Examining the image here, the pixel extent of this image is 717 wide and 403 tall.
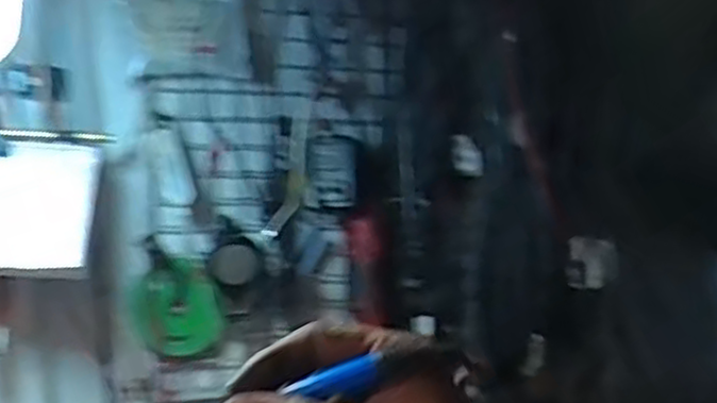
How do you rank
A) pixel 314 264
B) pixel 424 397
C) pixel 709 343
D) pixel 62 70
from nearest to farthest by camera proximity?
pixel 424 397, pixel 62 70, pixel 314 264, pixel 709 343

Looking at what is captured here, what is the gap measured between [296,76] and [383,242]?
0.676 ft

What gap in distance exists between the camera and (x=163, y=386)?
850mm

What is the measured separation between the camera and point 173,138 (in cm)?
84.3

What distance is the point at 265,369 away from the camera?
350 millimetres

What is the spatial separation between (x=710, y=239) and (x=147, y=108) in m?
0.641

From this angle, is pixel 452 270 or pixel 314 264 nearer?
pixel 452 270

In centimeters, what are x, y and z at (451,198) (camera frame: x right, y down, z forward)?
(9.9, -0.3, 88.7)

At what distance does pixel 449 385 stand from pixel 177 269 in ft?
1.856

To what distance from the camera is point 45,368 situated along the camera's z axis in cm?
80.6

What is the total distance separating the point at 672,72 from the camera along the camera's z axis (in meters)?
0.839

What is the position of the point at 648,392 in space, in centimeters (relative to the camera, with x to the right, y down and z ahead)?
(33.9, 22.4, 98.0)

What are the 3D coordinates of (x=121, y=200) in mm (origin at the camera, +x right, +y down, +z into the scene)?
(-243, -1, 837)

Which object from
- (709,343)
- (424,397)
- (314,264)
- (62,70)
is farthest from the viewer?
(709,343)

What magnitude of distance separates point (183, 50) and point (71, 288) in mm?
259

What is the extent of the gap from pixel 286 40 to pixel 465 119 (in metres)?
0.211

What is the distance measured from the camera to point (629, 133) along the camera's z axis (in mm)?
937

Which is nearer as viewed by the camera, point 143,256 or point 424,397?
point 424,397

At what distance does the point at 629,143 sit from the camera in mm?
946

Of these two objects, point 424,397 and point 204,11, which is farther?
point 204,11

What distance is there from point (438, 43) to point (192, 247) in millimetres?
333

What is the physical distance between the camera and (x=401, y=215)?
2.655ft

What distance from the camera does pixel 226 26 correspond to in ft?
2.744
